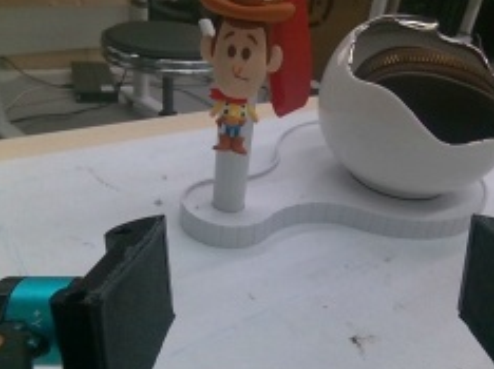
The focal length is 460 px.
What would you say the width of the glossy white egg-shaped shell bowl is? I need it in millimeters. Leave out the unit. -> 124
